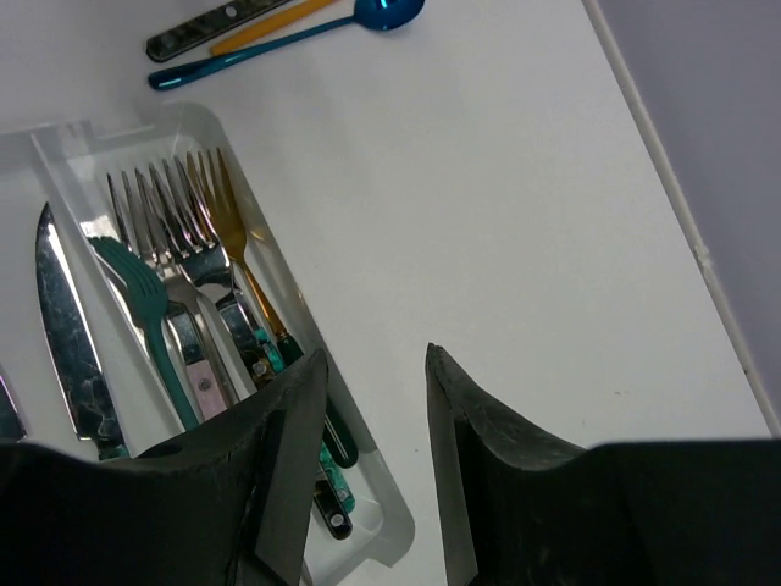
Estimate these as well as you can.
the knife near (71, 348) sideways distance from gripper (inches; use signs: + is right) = -5.6
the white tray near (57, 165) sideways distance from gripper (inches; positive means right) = -6.0
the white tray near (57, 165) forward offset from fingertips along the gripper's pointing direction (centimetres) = 11.1
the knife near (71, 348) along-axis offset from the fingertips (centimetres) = 4.2
